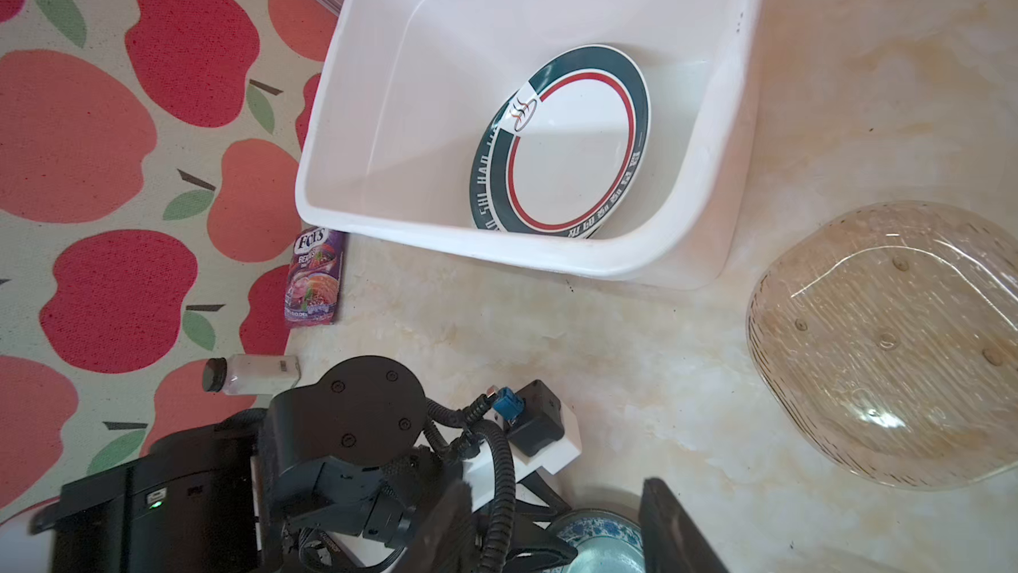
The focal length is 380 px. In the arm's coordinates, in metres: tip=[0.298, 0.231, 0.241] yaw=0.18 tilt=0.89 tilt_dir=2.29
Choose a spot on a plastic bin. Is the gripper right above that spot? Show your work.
Plastic bin: pixel (451, 24)
Spot straight below the gripper: (716, 427)
Offset right in the image ~ -0.181 m
Offset up in the image ~ 0.342 m
Image right, in the arm's axes = (cos(yaw), sin(yaw)) = (cos(0.18), sin(0.18)) = (0.984, 0.179)
Image up, in the arm's axes = (-sin(yaw), cos(yaw)) = (-0.179, 0.984)
Move = offset right * image right + offset up * image up = -0.181 * (0.984, 0.179) + 0.342 * (-0.179, 0.984) = (-0.239, 0.304) m
Target = tip + move = (0.298, 0.231) + (-0.239, 0.304) = (0.059, 0.535) m
Distance to move = sqrt((-0.239)**2 + 0.304**2) = 0.387 m
Lined up (within 0.02 m)? 0.387 >= 0.02, so no
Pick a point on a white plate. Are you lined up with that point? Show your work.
White plate: pixel (550, 186)
Spot straight below the gripper: (716, 427)
Offset right in the image ~ -0.122 m
Offset up in the image ~ 0.202 m
Image right, in the arm's axes = (cos(yaw), sin(yaw)) = (cos(0.18), sin(0.18)) = (0.984, 0.179)
Image up, in the arm's axes = (-sin(yaw), cos(yaw)) = (-0.179, 0.984)
Move = offset right * image right + offset up * image up = -0.122 * (0.984, 0.179) + 0.202 * (-0.179, 0.984) = (-0.156, 0.177) m
Target = tip + move = (0.298, 0.231) + (-0.156, 0.177) = (0.142, 0.408) m
Distance to move = sqrt((-0.156)**2 + 0.177**2) = 0.236 m
Lined up (within 0.02 m)? 0.236 >= 0.02, so no
